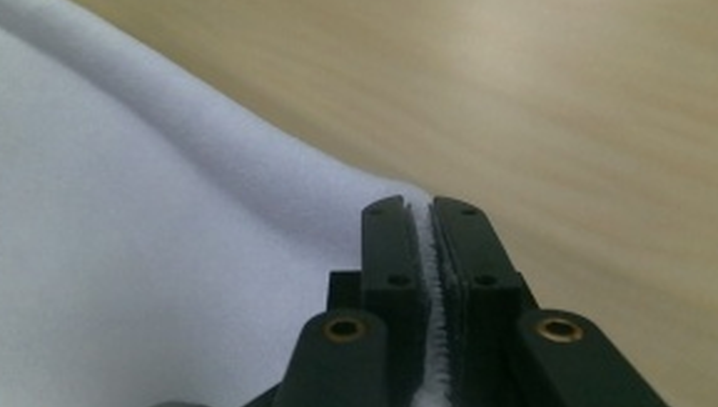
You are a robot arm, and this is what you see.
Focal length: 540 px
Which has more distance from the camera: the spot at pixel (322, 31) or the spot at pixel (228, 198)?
the spot at pixel (322, 31)
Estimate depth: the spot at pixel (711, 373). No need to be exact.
around 0.17 m
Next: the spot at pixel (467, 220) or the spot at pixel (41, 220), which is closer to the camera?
the spot at pixel (467, 220)
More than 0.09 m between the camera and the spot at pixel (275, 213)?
yes
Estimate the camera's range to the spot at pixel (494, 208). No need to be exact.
around 0.23 m
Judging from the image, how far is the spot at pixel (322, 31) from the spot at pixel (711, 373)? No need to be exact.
around 0.27 m
